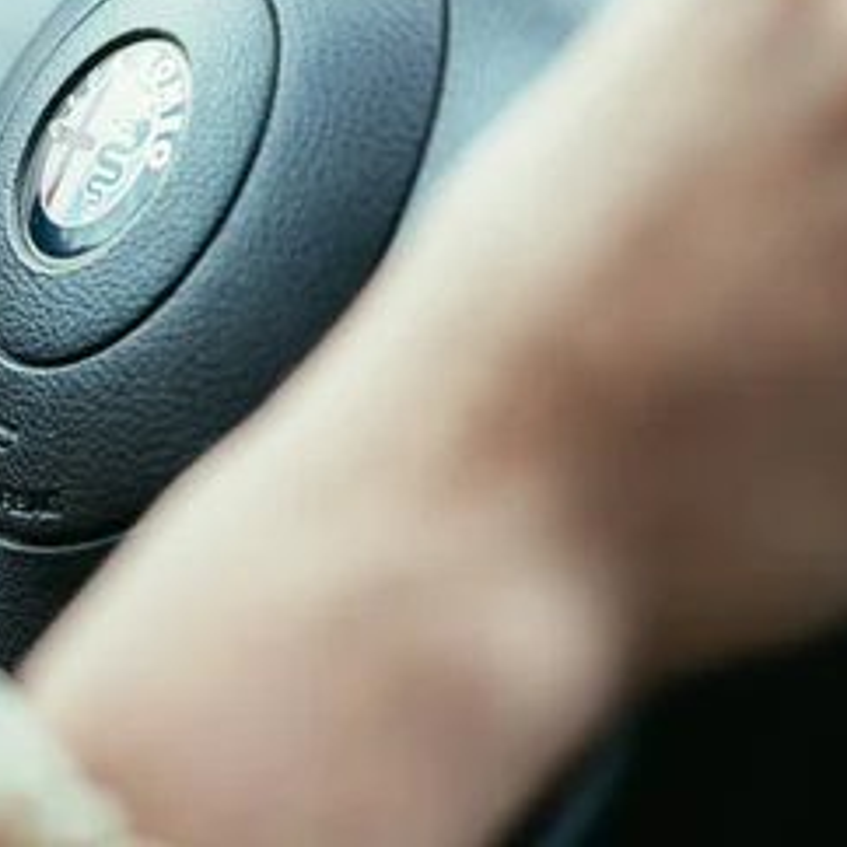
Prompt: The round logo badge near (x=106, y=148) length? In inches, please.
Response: Measured along its longest side, the round logo badge near (x=106, y=148) is about 1.5 inches.

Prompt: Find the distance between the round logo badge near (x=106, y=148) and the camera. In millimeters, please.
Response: From the viewpoint of this photo, the round logo badge near (x=106, y=148) is 640 millimeters away.

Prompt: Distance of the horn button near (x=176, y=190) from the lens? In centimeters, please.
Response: Seen from the camera, the horn button near (x=176, y=190) lies at a depth of 62.2 centimeters.

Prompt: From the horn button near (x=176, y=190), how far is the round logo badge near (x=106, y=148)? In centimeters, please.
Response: The actual distance between the horn button near (x=176, y=190) and the round logo badge near (x=106, y=148) is close to 2.2 centimeters.

